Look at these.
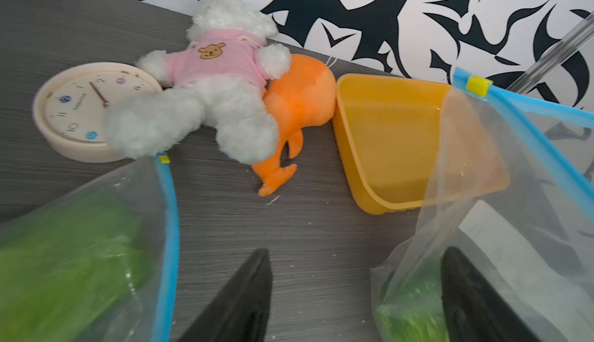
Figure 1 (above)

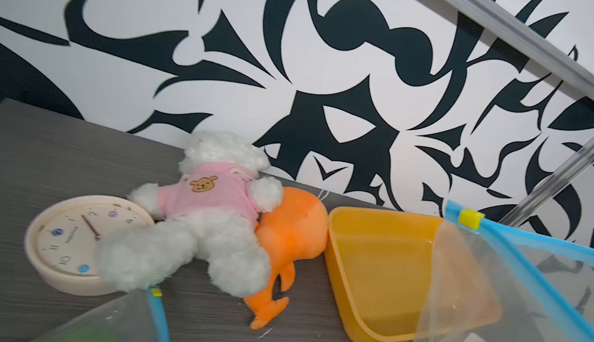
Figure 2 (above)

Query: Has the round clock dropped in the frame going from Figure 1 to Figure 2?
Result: yes
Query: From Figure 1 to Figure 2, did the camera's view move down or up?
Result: up
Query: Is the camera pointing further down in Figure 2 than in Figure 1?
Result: no
